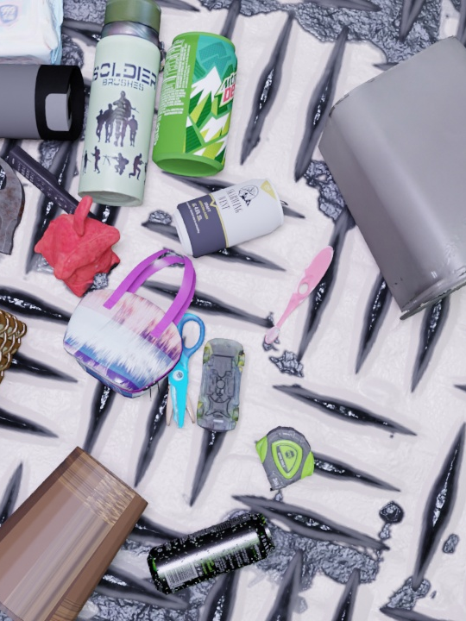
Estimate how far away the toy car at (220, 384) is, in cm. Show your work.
Edge pixels: (226, 338), (215, 432)
Actual size: about 10.6 cm
Size in pixels = sqrt((226 - 215)^2 + (432 - 338)^2) = 95 px
Focal length: about 790 px
Depth = focal length * actual size / size in pixels = 790 * 10.6 / 95 = 88.1 cm
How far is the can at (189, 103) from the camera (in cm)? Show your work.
Edge pixels: (205, 32), (187, 176)
Actual size: about 16.5 cm
Size in pixels = sqrt((205 - 187)^2 + (176 - 32)^2) = 145 px
Depth = focal length * actual size / size in pixels = 790 * 16.5 / 145 = 89.9 cm
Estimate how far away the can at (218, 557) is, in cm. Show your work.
Edge pixels: (150, 574), (269, 531)
Actual size: about 14.0 cm
Size in pixels = sqrt((269 - 150)^2 + (574 - 531)^2) = 127 px
Depth = focal length * actual size / size in pixels = 790 * 14.0 / 127 = 87.1 cm
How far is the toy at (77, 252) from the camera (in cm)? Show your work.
Edge pixels: (56, 277), (116, 228)
Actual size: about 8.6 cm
Size in pixels = sqrt((116 - 56)^2 + (277 - 228)^2) = 77 px
Depth = focal length * actual size / size in pixels = 790 * 8.6 / 77 = 88.2 cm
